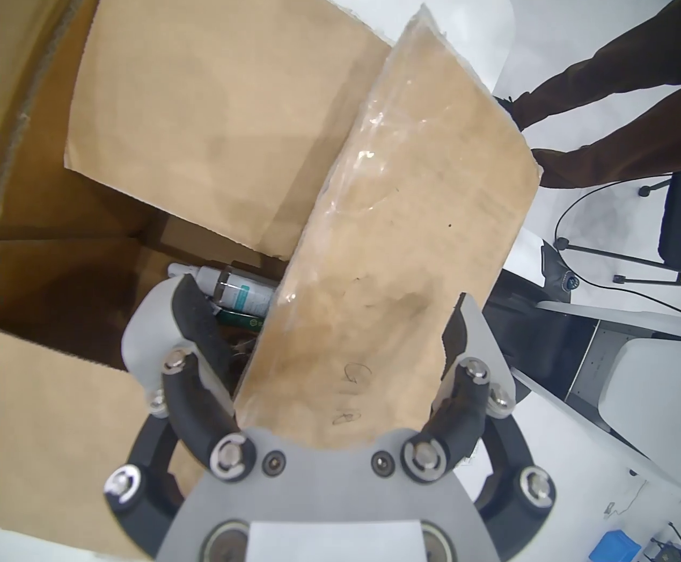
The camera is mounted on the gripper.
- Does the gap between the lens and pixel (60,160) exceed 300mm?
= No.
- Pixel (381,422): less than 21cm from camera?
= Yes.
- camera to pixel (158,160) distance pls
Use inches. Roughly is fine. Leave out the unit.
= 5
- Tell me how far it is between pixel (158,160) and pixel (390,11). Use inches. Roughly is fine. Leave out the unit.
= 12
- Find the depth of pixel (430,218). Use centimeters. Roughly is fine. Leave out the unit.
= 13
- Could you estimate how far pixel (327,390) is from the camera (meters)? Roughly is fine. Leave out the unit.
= 0.13
